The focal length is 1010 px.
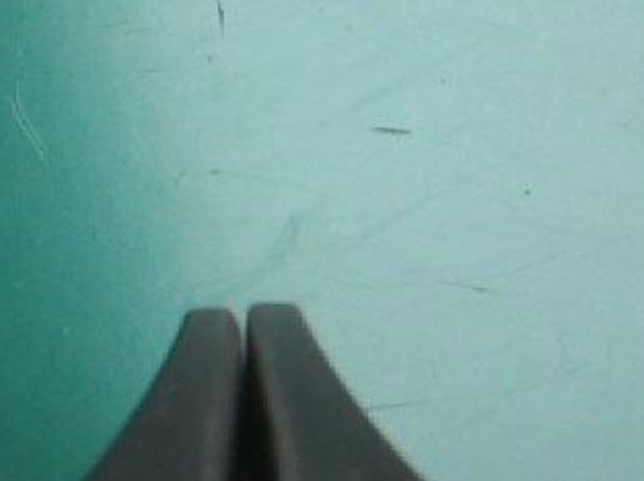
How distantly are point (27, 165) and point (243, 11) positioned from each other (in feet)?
0.211

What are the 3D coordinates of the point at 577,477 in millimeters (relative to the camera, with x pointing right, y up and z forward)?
(51, -48, 222)

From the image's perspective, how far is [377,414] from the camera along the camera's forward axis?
22.3cm

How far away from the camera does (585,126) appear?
243 millimetres

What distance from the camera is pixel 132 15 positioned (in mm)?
242

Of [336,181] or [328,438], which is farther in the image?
[336,181]

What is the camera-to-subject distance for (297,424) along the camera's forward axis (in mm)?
91

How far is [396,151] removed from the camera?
23.8cm

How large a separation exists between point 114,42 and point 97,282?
5.9 centimetres

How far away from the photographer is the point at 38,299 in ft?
0.733

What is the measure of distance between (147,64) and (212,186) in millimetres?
35

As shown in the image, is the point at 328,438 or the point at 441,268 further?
the point at 441,268

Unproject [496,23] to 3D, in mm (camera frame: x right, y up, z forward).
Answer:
(43, 53, 248)

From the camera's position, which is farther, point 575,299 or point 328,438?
point 575,299

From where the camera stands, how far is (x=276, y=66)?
24.1cm

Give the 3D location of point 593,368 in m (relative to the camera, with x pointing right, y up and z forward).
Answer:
(0.057, -0.027, 0.228)

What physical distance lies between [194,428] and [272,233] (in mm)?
142

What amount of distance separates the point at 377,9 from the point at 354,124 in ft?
0.102

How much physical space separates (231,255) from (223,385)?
0.132 meters

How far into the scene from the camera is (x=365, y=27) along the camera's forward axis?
9.66 inches

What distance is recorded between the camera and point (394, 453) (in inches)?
3.46
